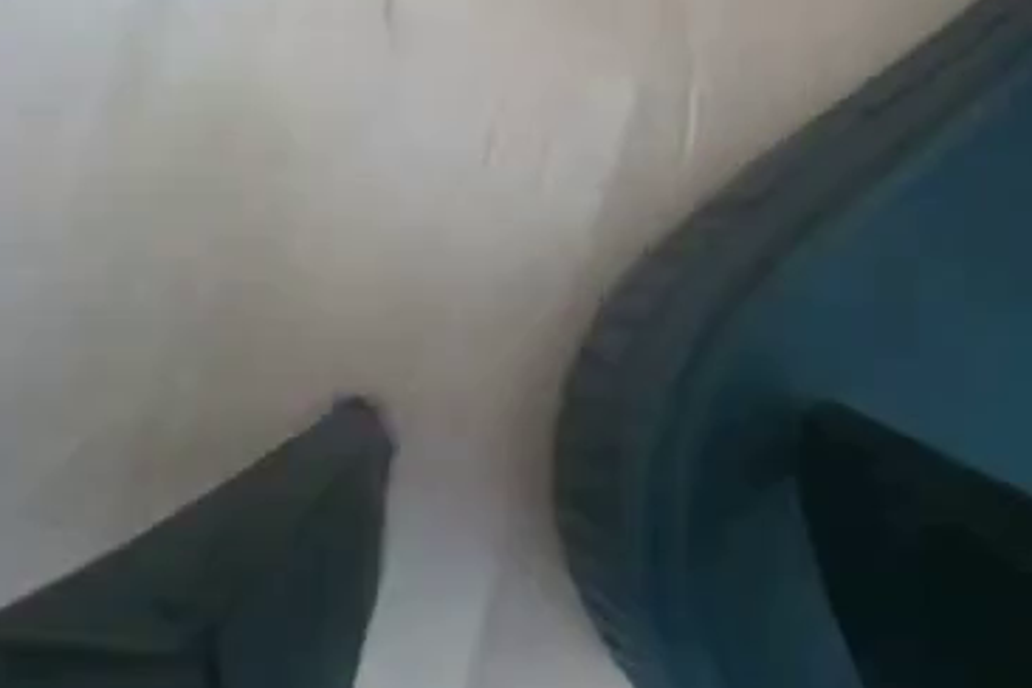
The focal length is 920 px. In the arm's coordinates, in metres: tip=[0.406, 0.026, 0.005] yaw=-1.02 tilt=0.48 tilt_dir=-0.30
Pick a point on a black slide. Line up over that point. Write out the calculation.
Black slide: pixel (965, 342)
Going straight down, the gripper lands at: (600, 469)
Gap right in the image ~ 0.059 m
Gap up in the image ~ 0.014 m
Image right, in the arm's axes = (cos(yaw), sin(yaw)) = (cos(-1.02), sin(-1.02)) = (0.523, -0.852)
Image up, in the arm's axes = (-sin(yaw), cos(yaw)) = (0.852, 0.523)
Move = gap right * image right + gap up * image up = 0.059 * (0.523, -0.852) + 0.014 * (0.852, 0.523) = (0.043, -0.043) m
Goal = tip + move = (0.406, 0.026) + (0.043, -0.043) = (0.449, -0.017) m
Distance to move = sqrt(0.043**2 + (-0.043)**2) = 0.061 m
Lined up before the move (within 0.02 m)? 0.061 >= 0.02, so no
